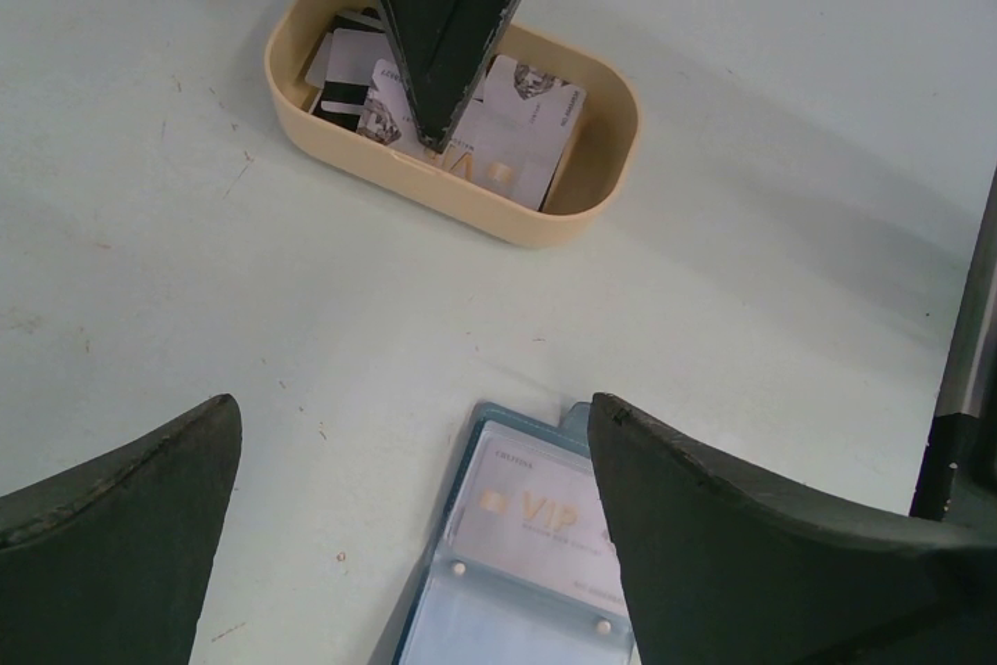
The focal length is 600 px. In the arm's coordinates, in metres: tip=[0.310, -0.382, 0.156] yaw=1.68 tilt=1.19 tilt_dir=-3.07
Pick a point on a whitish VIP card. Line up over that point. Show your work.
Whitish VIP card: at (528, 529)
Going straight down, the gripper lands at: (391, 461)
Gap right in the image ≈ 0.062 m
Gap up in the image ≈ -0.032 m
Image right, in the arm's axes = (cos(yaw), sin(yaw)) = (cos(1.68), sin(1.68)) = (-0.109, 0.994)
Image up, in the arm's axes = (-sin(yaw), cos(yaw)) = (-0.994, -0.109)
Move = gap right · image right + gap up · image up = 0.062 · (-0.109, 0.994) + (-0.032) · (-0.994, -0.109) = (0.025, 0.065) m
New position = tip + move = (0.310, -0.382) + (0.025, 0.065) = (0.335, -0.317) m
Distance to move = √(0.025² + 0.065²) = 0.070 m
Lined up to begin with (within 0.02 m)? 0.070 ≥ 0.02, so no
